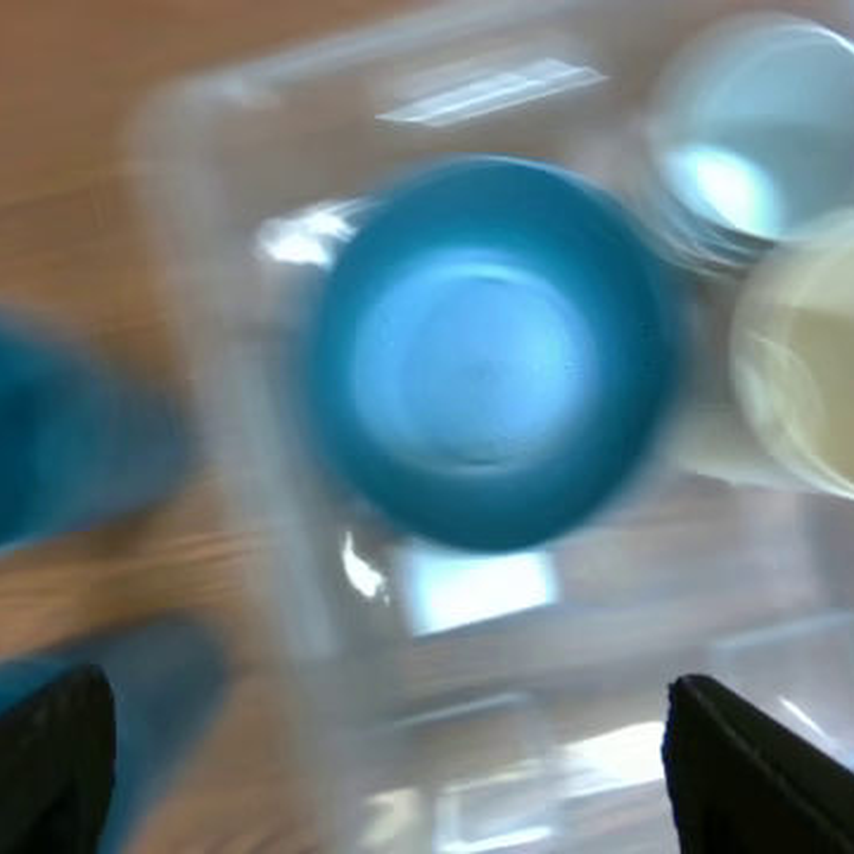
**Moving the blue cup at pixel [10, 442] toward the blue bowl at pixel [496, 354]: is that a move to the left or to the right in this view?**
right

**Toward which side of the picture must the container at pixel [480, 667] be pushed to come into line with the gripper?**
left

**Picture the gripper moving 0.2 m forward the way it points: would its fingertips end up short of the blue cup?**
Yes.

